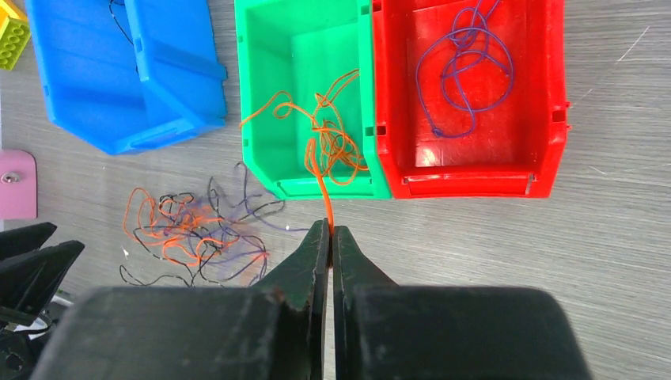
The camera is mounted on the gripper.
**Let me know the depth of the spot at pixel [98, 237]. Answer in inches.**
About 20.1 inches.

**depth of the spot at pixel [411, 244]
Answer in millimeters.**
About 331 millimeters.

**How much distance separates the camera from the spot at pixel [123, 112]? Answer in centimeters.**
About 41.6 centimeters.

